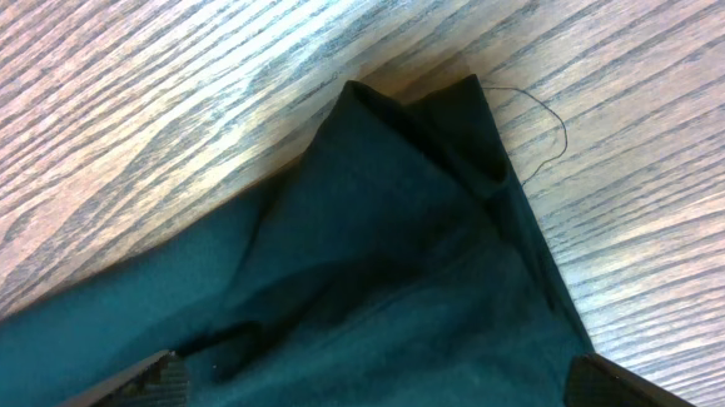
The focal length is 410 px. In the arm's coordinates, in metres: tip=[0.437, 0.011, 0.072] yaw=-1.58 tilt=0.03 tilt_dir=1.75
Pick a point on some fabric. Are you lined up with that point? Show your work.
Fabric: at (358, 302)
Spot straight below the gripper: (382, 236)
Offset right in the image ≈ -0.010 m
Offset up in the image ≈ -0.029 m
Image right, in the arm's axes = (cos(yaw), sin(yaw)) = (cos(-1.58), sin(-1.58)) = (-0.009, -1.000)
Image up, in the arm's axes = (-sin(yaw), cos(yaw)) = (1.000, -0.009)
Move = offset right · image right + offset up · image up = -0.010 · (-0.009, -1.000) + (-0.029) · (1.000, -0.009) = (-0.029, 0.010) m
Target = tip + move = (0.437, 0.011) + (-0.029, 0.010) = (0.408, 0.021) m
Distance to move = √((-0.029)² + 0.010²) = 0.031 m
Lined up (within 0.02 m)? 0.031 ≥ 0.02, so no
